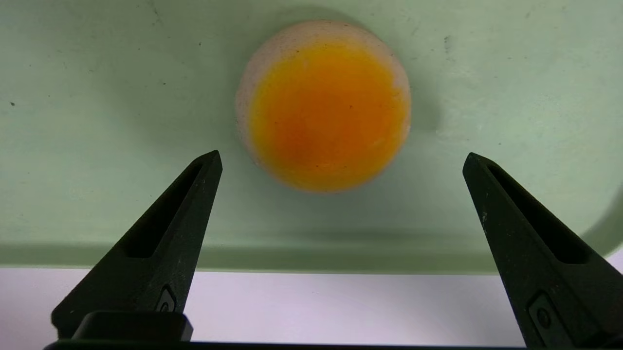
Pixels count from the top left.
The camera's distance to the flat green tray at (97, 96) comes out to thirteen centimetres.
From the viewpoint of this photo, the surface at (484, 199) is ten centimetres away.
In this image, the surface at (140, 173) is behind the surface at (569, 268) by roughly eight centimetres.
